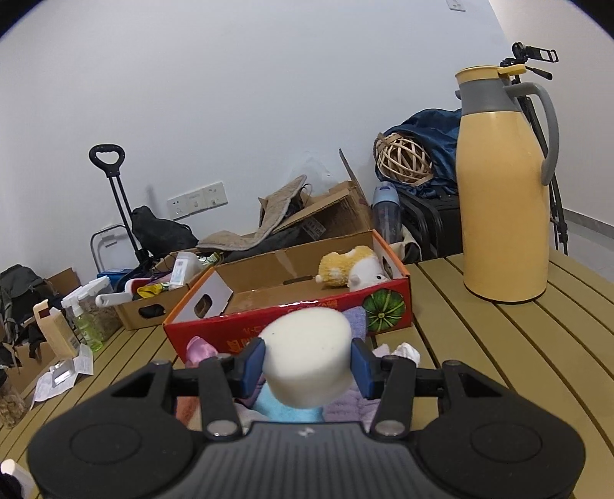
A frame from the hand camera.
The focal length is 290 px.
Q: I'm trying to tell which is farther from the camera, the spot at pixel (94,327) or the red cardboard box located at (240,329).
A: The spot at pixel (94,327).
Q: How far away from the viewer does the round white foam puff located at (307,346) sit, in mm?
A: Roughly 133 millimetres.
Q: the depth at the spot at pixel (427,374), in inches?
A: Roughly 3.6 inches.
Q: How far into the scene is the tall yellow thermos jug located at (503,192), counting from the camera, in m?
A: Roughly 0.269 metres.
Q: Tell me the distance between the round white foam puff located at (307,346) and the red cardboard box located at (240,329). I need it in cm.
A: Roughly 23.0 centimetres.
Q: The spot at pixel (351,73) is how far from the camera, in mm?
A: Roughly 844 millimetres.
